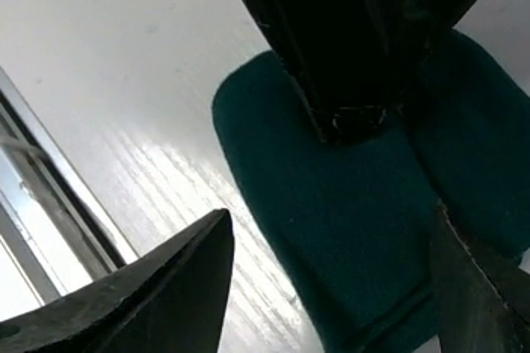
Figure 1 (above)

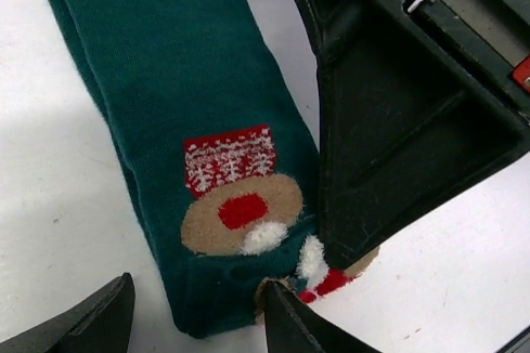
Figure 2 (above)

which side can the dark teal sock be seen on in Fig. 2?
left
